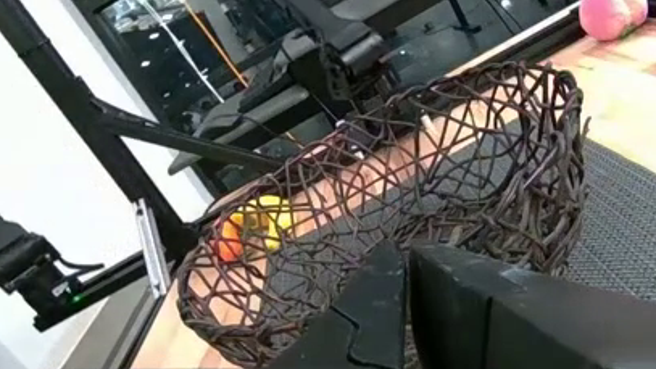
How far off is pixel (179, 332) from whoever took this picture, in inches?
The depth is 23.2in.
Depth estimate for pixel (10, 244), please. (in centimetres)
The depth is 82.2cm.
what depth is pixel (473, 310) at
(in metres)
That's 0.069m.
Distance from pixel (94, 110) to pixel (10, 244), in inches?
Roughly 10.4in.
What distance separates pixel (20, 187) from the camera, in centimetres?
Close to 290.3cm.
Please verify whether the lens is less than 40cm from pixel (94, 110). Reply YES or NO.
NO
